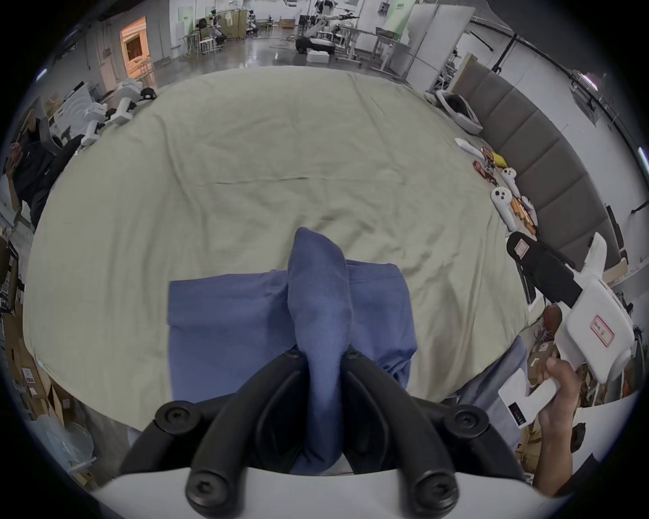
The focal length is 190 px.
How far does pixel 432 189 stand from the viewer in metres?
0.338

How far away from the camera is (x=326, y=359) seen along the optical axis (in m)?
0.089

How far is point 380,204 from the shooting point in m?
0.291

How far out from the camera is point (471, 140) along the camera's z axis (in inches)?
20.60

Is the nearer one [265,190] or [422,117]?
[265,190]

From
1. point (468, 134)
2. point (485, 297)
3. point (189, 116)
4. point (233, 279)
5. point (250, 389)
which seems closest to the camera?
point (250, 389)

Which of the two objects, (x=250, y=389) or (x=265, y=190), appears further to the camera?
(x=265, y=190)

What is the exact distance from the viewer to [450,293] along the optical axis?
25.8 cm

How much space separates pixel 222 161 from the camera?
27.0cm

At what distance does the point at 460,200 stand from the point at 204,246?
1.619ft

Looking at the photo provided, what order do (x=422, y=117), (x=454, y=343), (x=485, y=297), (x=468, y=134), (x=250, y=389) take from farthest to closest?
(x=468, y=134)
(x=422, y=117)
(x=485, y=297)
(x=454, y=343)
(x=250, y=389)

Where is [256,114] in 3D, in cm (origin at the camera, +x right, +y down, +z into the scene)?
(-15.5, -33.6, 33.9)

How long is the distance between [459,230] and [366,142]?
26.3cm

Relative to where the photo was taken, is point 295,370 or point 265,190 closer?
point 295,370

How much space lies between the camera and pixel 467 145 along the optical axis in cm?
45.9

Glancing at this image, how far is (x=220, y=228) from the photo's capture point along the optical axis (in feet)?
0.748

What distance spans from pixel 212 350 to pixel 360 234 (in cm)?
23.5

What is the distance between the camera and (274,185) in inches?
10.53

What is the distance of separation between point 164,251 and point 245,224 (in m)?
0.124

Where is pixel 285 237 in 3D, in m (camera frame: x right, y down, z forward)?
(-0.049, -0.029, 0.240)

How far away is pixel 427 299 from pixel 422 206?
170 millimetres

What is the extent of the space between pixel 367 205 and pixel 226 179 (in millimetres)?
225

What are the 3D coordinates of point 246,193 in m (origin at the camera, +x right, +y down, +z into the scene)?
(-0.113, -0.098, 0.254)
